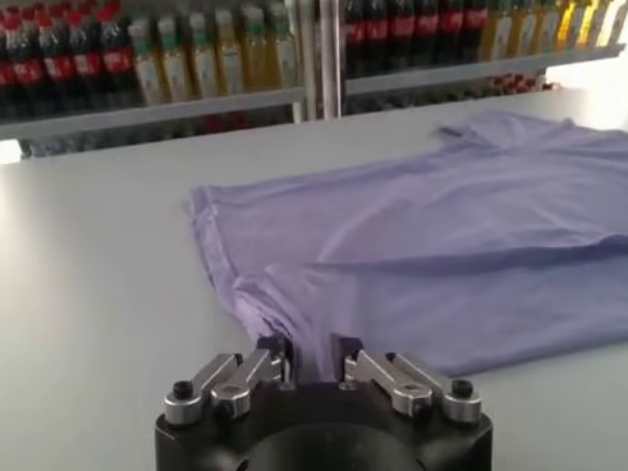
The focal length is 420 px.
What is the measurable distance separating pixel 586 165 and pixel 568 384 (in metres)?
0.33

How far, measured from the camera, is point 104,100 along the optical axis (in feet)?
3.49

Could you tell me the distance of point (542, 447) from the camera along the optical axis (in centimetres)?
22.5

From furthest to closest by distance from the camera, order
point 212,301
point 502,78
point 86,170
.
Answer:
point 502,78
point 86,170
point 212,301

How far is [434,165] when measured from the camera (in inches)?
19.99

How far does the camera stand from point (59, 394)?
25.3 cm

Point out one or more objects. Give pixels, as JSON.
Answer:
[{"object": "hem", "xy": [308, 335]}]

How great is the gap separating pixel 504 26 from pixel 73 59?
1156 mm

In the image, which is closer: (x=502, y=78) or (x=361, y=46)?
(x=361, y=46)

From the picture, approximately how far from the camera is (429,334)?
0.947ft

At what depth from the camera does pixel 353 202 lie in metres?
0.44

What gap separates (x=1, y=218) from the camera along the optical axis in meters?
0.45

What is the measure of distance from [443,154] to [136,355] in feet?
1.37

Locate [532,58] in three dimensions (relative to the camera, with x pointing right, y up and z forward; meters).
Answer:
(0.626, 0.508, 1.263)

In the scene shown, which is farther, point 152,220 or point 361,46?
point 361,46

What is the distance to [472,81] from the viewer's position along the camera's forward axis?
151.2 cm

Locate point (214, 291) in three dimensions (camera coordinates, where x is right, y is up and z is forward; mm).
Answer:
(-81, -45, 335)

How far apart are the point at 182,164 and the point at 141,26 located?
677mm
